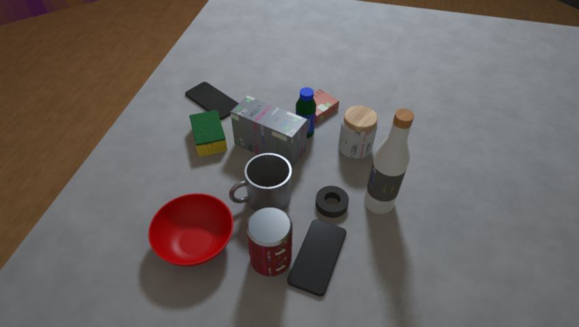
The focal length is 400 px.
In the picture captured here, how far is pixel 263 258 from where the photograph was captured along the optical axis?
2.127ft

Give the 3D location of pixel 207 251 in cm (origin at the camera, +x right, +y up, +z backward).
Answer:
(-14.6, -15.9, -72.4)

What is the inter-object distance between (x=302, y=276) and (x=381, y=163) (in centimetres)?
23.7

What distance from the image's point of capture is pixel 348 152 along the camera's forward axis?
2.858 ft

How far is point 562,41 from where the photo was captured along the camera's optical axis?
3.979ft

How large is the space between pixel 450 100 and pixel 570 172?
1.004ft

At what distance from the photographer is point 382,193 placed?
2.437ft

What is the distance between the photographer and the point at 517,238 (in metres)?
0.755

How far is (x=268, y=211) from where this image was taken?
656 mm

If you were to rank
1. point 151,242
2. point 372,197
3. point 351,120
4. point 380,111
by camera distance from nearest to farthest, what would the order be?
1. point 151,242
2. point 372,197
3. point 351,120
4. point 380,111

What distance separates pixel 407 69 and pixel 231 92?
1.593 feet

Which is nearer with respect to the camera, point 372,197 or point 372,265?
point 372,265

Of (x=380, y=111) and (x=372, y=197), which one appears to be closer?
(x=372, y=197)

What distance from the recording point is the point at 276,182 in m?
0.832

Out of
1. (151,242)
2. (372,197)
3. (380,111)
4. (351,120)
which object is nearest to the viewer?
(151,242)

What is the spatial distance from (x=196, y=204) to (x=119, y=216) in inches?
6.05

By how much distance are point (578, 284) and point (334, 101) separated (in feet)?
1.964

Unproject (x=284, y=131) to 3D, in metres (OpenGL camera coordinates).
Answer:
(-0.010, 0.063, -0.798)

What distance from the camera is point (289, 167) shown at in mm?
754

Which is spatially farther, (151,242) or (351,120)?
(351,120)

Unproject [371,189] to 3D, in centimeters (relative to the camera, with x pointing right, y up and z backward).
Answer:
(15.4, -4.8, -75.4)

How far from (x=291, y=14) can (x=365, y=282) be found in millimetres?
925

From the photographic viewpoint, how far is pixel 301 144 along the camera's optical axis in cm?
85.3
